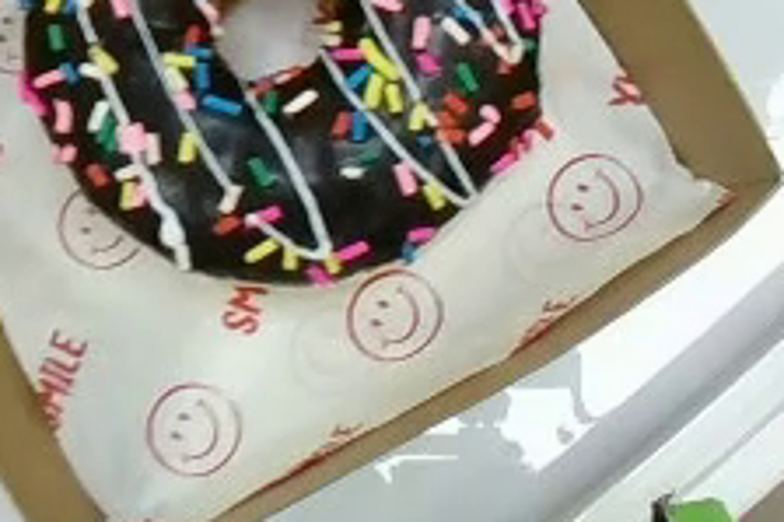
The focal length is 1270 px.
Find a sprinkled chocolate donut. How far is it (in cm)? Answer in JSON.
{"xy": [313, 173], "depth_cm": 21.0}
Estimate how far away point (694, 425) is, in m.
0.210
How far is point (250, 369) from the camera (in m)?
0.233
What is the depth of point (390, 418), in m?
0.227
